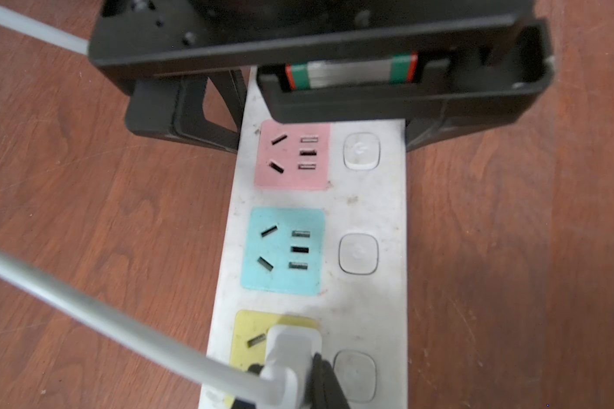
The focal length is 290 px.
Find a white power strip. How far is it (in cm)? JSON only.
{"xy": [358, 304], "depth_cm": 10.9}
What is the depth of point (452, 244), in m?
0.14
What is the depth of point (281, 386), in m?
0.07
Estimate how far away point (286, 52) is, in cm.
6.8
